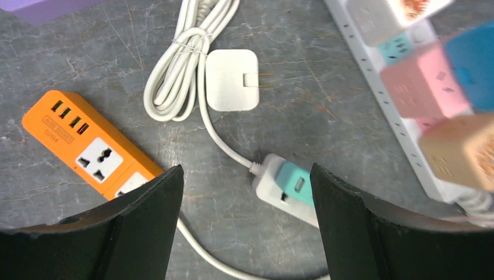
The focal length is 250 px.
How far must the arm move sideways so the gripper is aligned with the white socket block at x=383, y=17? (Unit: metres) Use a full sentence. The left-right offset of the white socket block at x=383, y=17 with respect to the end effector is 0.119 m to the right.
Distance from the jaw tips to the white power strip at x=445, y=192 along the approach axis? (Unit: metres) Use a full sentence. For the fingertips to be even with the white power strip at x=445, y=192, the arm must advance 0.054 m.
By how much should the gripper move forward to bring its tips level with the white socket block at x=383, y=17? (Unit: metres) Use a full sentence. Counting only the direction the gripper points, the white socket block at x=383, y=17 is ahead of the jaw tips by 0.142 m.
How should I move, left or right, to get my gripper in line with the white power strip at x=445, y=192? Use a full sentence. In this image, the white power strip at x=445, y=192 sits on the gripper's right.
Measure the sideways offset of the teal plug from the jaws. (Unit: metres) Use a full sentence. Measured left/right from the fingertips, the teal plug sits 0.038 m to the right.
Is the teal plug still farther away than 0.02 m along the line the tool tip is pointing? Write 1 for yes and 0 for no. 1
